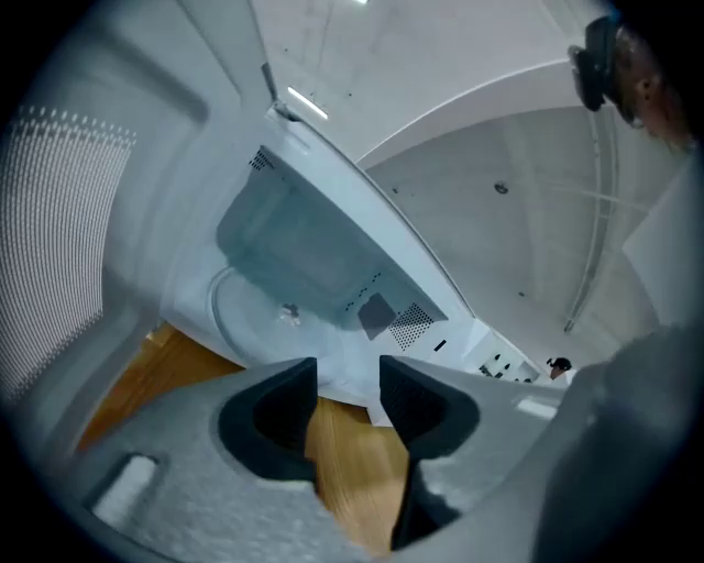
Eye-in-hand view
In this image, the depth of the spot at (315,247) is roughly 37.0 centimeters.
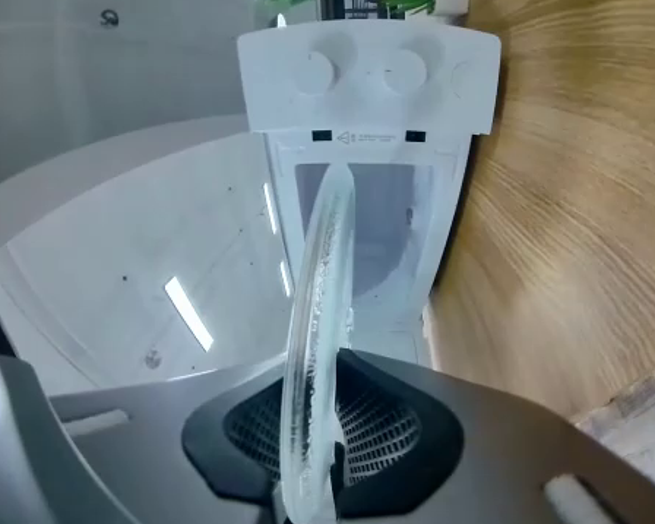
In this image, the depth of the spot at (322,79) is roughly 15.3 centimeters.
